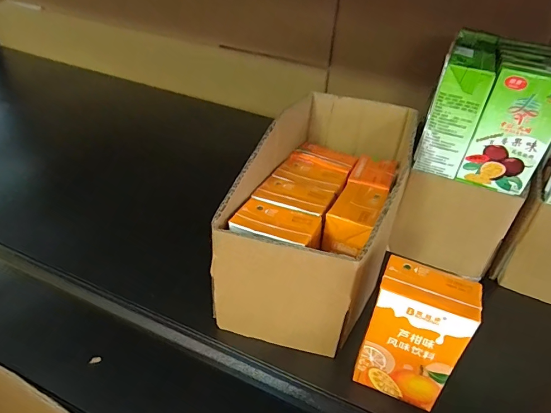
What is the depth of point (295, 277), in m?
0.298
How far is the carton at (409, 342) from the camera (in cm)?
27.8
